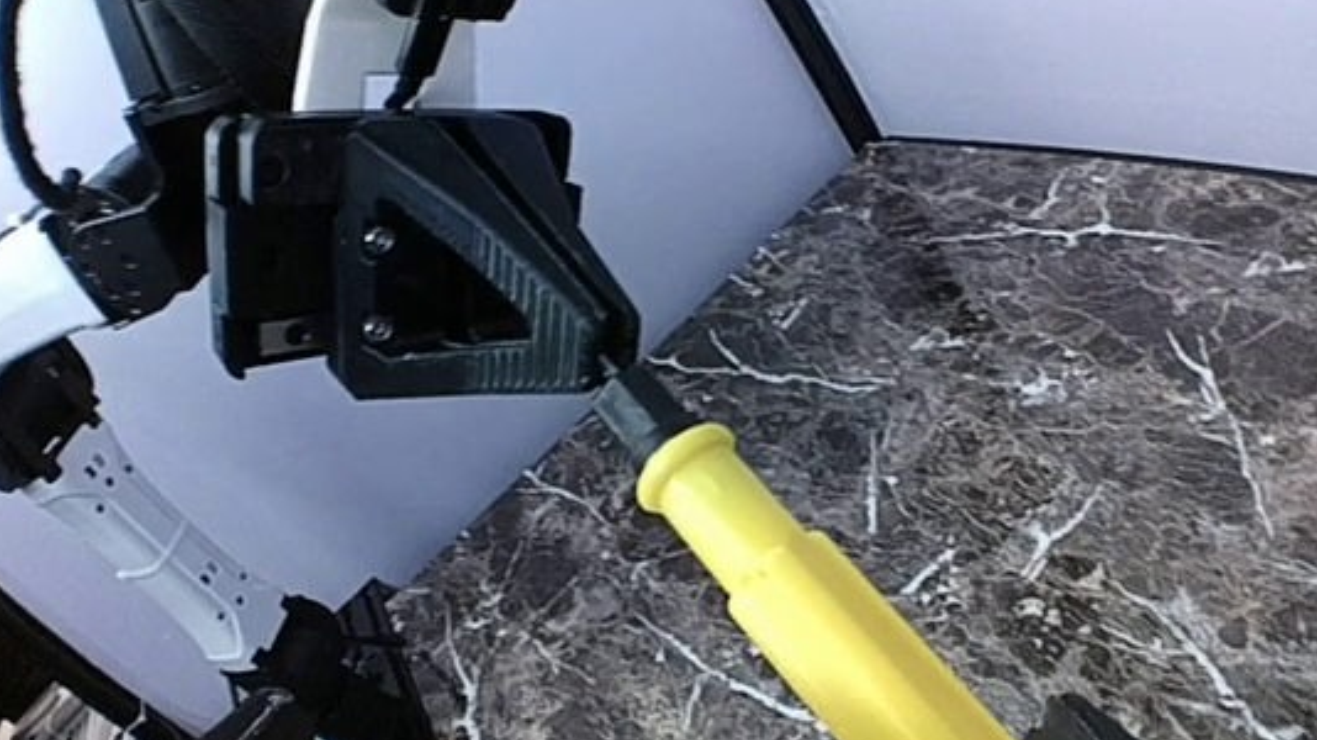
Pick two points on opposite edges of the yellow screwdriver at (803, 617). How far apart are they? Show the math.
Actual size: about 1.9 cm
Opposite edges: (764, 654), (857, 569)
Size in pixels = sqrt((857 - 764)^2 + (654 - 569)^2) = 126 px
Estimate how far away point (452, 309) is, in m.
0.20
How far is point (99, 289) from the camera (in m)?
0.28
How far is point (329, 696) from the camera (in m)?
0.54
